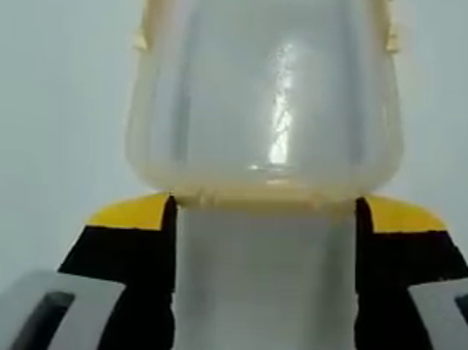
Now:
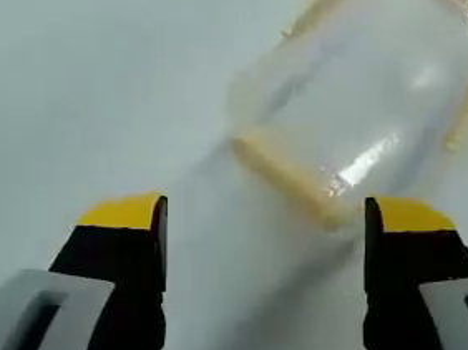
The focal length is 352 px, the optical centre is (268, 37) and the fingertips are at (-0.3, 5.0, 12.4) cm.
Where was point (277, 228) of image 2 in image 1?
[279, 239]
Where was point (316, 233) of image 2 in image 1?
[323, 219]
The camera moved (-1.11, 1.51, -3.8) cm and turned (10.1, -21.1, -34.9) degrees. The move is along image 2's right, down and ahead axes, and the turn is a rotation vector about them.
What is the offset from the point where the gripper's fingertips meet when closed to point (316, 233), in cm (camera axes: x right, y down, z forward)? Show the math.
Same point in image 1: (323, 219)
Lens distortion: too large to triangulate
Estimated depth ≈ 18.7 cm
Right of the camera ≈ 2.9 cm
Down from the camera ≈ 11.8 cm
From the fingertips = (right, down, depth) - fingertips = (2.9, 11.8, 18.7) - (-0.3, 5.0, 12.4) = (3.2, 6.8, 6.3) cm
Would the fingertips close on that exact spot? no
